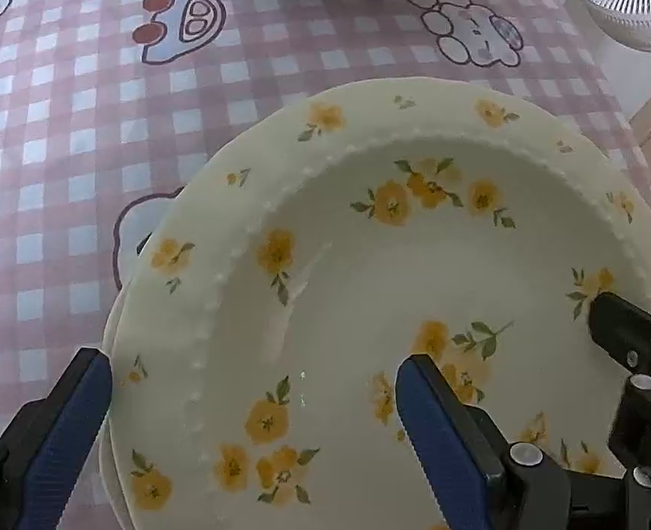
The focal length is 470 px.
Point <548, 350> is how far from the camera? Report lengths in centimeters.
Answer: 14.6
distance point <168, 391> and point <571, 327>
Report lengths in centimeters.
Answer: 13.2
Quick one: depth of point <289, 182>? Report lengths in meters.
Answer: 0.131
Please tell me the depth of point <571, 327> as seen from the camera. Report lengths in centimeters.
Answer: 14.8
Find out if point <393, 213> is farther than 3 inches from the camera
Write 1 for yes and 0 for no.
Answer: 1
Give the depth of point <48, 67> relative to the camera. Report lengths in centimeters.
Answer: 18.8
